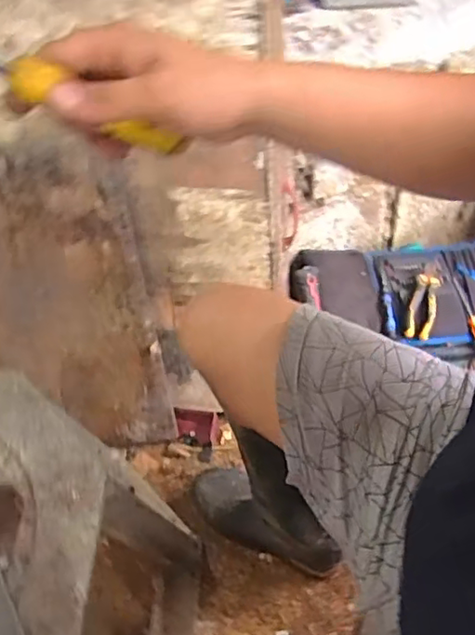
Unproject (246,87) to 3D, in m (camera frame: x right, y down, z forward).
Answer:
(0.007, -0.134, 0.351)

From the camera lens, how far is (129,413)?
1002 mm

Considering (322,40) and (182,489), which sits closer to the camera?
(322,40)

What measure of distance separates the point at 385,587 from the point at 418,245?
0.83m

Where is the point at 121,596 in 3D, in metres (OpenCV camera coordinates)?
(-0.163, 0.406, 0.916)

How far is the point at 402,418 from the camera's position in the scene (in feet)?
1.68

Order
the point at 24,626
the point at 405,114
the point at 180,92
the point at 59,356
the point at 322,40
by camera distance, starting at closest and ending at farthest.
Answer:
the point at 180,92 < the point at 405,114 < the point at 24,626 < the point at 322,40 < the point at 59,356

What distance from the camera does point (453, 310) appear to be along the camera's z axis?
3.247 ft

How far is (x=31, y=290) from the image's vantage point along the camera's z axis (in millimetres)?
914

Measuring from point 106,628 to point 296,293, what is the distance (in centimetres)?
54.8

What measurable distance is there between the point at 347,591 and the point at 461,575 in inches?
22.26

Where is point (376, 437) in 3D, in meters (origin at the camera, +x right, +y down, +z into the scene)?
(0.124, 0.106, 0.520)

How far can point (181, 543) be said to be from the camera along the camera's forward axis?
0.85 meters

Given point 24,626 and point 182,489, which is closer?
point 24,626

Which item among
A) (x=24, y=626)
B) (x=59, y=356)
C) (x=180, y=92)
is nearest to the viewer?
(x=180, y=92)

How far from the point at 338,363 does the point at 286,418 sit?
0.07m

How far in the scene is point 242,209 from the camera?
83.3 cm

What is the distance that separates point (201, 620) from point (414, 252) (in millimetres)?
712

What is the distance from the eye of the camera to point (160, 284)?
92.0cm

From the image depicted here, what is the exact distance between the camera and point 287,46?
83.0 cm

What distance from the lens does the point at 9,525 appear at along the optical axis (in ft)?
3.13

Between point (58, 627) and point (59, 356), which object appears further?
point (59, 356)

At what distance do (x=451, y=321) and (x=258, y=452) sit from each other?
0.48m
